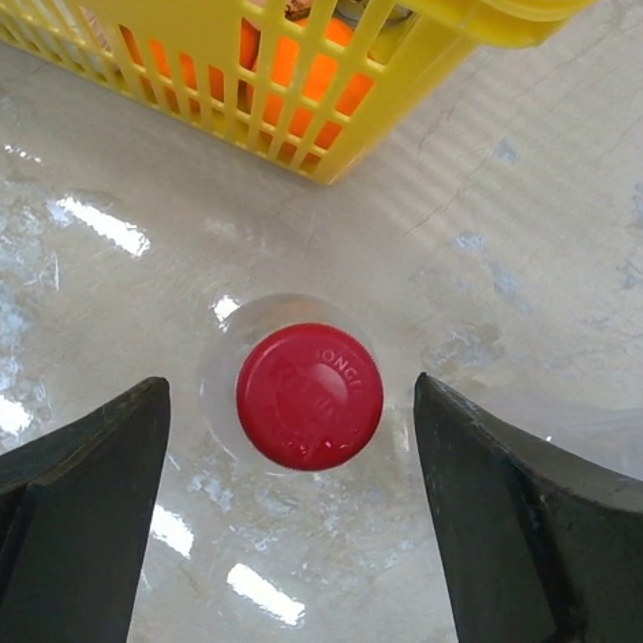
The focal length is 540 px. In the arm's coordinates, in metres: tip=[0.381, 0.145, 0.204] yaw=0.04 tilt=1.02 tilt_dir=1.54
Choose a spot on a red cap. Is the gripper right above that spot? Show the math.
Red cap: at (309, 395)
Spot straight below the gripper: (289, 388)
Gap right in the picture: about 0.001 m
Gap up in the picture: about -0.003 m
Picture right, in the arm's axes = (cos(yaw), sin(yaw)) = (cos(0.04), sin(0.04)) = (0.999, 0.040)
Picture up, in the arm's axes = (-sin(yaw), cos(yaw)) = (-0.040, 0.999)
Move = gap right * picture right + gap up * picture up = 0.001 * (0.999, 0.040) + (-0.003) * (-0.040, 0.999) = (0.001, -0.003) m
Target = tip + move = (0.381, 0.145) + (0.001, -0.003) = (0.382, 0.142) m
Distance to move = sqrt(0.001^2 + (-0.003)^2) = 0.003 m
Lined up (within 0.02 m)? 0.003 < 0.02, so yes
